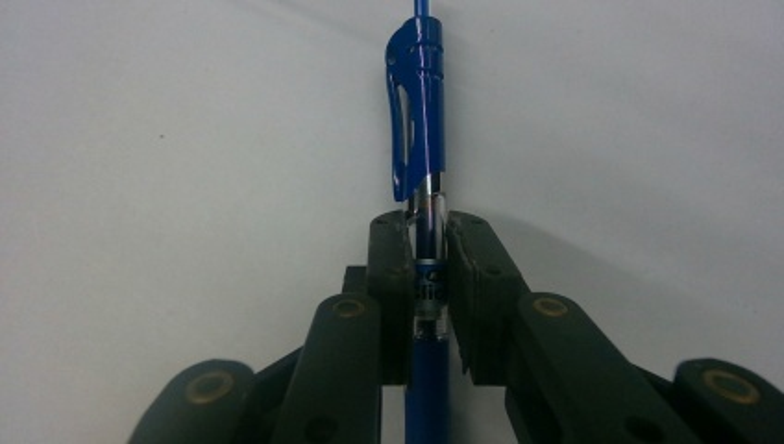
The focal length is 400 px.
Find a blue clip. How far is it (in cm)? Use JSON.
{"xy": [415, 50], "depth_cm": 9.0}
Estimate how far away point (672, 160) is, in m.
0.11
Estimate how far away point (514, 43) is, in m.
0.12
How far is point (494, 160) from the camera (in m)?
0.12
